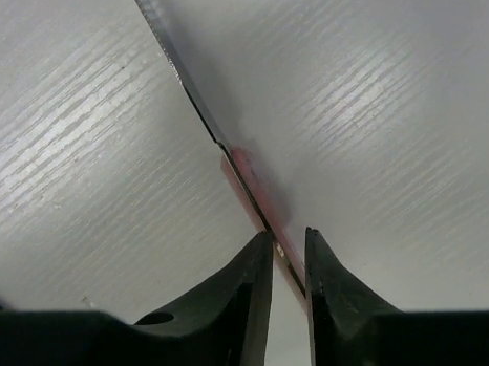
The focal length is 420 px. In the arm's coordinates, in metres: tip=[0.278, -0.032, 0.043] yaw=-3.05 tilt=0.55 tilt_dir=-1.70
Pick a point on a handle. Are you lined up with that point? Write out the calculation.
Handle: pixel (247, 184)
Going straight down, the gripper lands at: (283, 216)
Offset right in the picture ≈ -0.014 m
Offset up in the picture ≈ 0.015 m
Picture right, in the arm's axes = (cos(yaw), sin(yaw)) = (cos(-3.05), sin(-3.05)) = (-0.996, -0.091)
Picture up, in the arm's axes = (-sin(yaw), cos(yaw)) = (0.091, -0.996)
Move = offset right · picture right + offset up · picture up = -0.014 · (-0.996, -0.091) + 0.015 · (0.091, -0.996) = (0.015, -0.014) m
Target = tip + move = (0.278, -0.032) + (0.015, -0.014) = (0.293, -0.046) m
Distance to move = √(0.015² + (-0.014)²) = 0.021 m
Lined up (within 0.02 m)? 0.021 ≥ 0.02, so no
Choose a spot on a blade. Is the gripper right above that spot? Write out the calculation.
Blade: pixel (165, 47)
Going straight down, the gripper lands at: (283, 216)
Offset right in the picture ≈ -0.038 m
Offset up in the picture ≈ 0.066 m
Picture right, in the arm's axes = (cos(yaw), sin(yaw)) = (cos(-3.05), sin(-3.05)) = (-0.996, -0.091)
Picture up, in the arm's axes = (-sin(yaw), cos(yaw)) = (0.091, -0.996)
Move = offset right · picture right + offset up · picture up = -0.038 · (-0.996, -0.091) + 0.066 · (0.091, -0.996) = (0.044, -0.062) m
Target = tip + move = (0.278, -0.032) + (0.044, -0.062) = (0.322, -0.094) m
Distance to move = √(0.044² + (-0.062)²) = 0.076 m
Lined up (within 0.02 m)? 0.076 ≥ 0.02, so no
